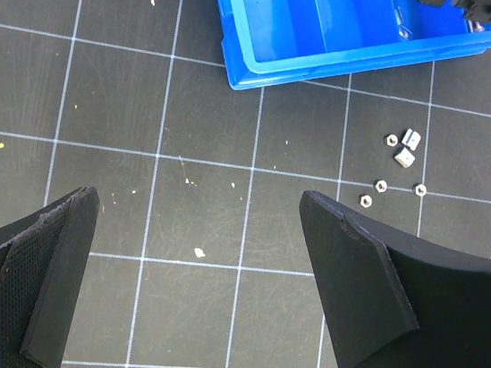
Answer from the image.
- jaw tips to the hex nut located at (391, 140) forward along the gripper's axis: 19.6 centimeters
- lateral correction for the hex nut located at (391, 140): right: 22.5 centimeters
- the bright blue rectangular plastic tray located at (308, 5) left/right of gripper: right
